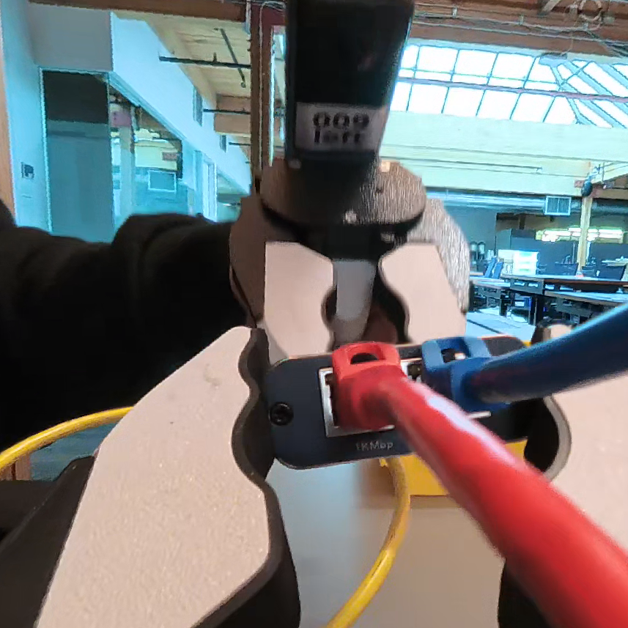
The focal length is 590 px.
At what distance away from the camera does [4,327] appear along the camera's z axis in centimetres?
39.0

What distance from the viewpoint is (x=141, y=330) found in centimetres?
37.8

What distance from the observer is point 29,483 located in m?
0.55

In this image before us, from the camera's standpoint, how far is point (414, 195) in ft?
0.86

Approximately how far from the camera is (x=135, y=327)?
37.9 centimetres

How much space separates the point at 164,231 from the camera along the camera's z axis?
0.39 m

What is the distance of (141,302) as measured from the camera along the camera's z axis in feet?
1.23
